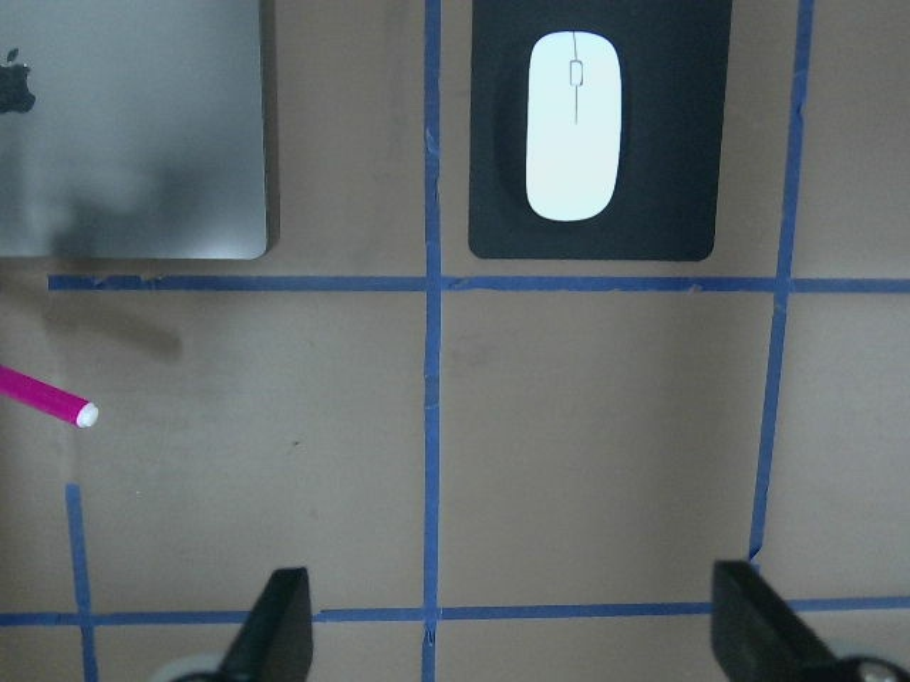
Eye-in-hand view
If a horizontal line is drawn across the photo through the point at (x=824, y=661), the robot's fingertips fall above it.
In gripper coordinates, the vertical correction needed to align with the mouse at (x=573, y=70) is 7.6 inches up.
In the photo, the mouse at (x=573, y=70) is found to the right of the gripper.
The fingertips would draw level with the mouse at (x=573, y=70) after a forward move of 10.4 inches.
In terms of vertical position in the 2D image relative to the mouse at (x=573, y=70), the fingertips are further down.
